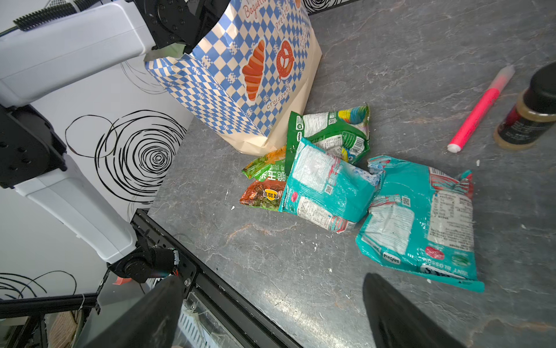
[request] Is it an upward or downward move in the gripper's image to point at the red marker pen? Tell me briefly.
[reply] Shift up.
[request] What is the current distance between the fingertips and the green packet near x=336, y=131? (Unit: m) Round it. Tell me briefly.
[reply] It's 0.28 m.
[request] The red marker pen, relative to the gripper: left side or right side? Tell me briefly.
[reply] I'm going with right.
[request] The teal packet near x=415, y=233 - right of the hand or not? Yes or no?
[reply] Yes.
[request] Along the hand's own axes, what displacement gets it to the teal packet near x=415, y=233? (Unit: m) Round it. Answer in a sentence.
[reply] The gripper should go 0.19 m to the right, 0.09 m down and 0.12 m forward.
